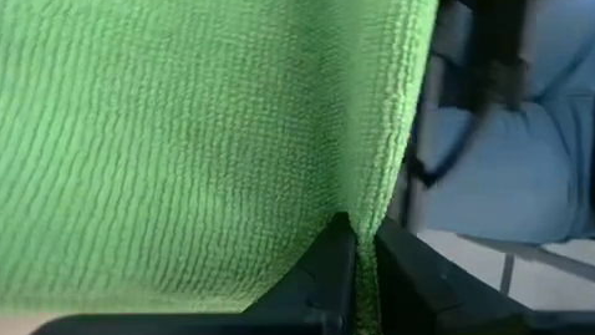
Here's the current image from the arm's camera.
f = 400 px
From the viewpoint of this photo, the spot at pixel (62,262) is 106 mm away.
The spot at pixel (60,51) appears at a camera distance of 111 mm.
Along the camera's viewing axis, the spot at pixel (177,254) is 112 mm out.
